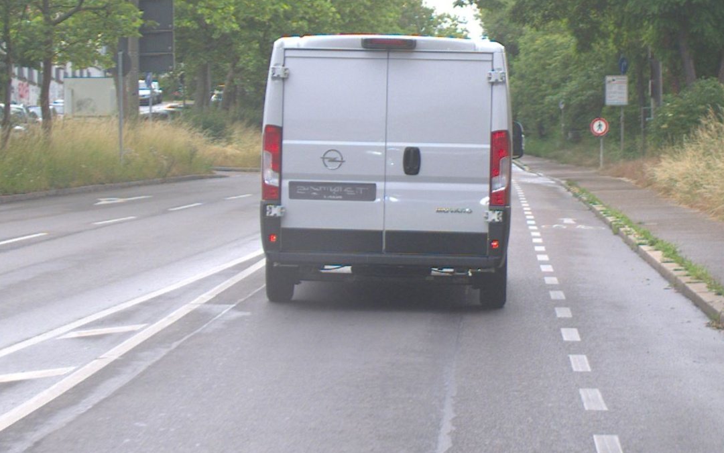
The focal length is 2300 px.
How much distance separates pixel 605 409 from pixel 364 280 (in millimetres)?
6794

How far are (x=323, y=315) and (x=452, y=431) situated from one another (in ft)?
21.5

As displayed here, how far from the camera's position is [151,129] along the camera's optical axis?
59.7 metres

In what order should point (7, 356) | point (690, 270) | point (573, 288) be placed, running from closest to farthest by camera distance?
1. point (7, 356)
2. point (573, 288)
3. point (690, 270)

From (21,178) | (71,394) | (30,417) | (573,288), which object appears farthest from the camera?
(21,178)

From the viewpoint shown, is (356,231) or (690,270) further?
(690,270)

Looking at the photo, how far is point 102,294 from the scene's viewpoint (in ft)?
61.8

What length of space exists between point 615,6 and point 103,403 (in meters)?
54.0

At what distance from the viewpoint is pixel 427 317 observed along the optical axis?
57.1 ft

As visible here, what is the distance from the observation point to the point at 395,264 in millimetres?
18064

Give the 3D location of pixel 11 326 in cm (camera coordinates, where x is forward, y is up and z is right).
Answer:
(1616, -70, -247)

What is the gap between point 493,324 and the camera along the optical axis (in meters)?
17.1

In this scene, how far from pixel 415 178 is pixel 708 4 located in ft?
133

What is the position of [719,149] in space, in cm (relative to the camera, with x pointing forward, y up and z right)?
(4370, 145, 676)

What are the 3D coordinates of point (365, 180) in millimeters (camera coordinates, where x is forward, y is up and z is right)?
(17960, 360, 25)

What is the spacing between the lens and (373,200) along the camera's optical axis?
18.0 m

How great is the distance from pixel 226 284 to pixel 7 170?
74.3ft

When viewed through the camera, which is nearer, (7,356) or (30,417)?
(30,417)

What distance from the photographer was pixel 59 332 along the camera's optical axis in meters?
15.7

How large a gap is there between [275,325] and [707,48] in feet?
141

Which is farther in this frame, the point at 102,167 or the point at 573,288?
the point at 102,167

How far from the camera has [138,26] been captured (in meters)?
51.1

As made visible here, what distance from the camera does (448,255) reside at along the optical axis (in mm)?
17923
